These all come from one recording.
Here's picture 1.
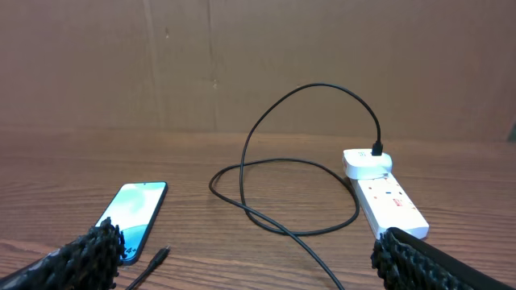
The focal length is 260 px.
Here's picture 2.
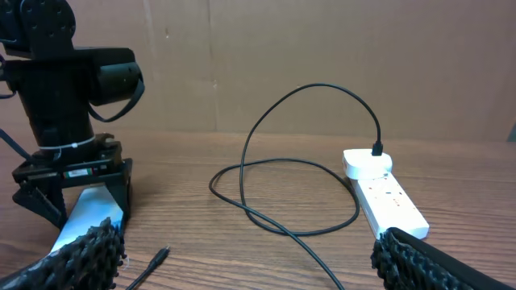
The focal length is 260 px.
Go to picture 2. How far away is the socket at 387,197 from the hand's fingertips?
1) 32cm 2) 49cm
1) 32cm
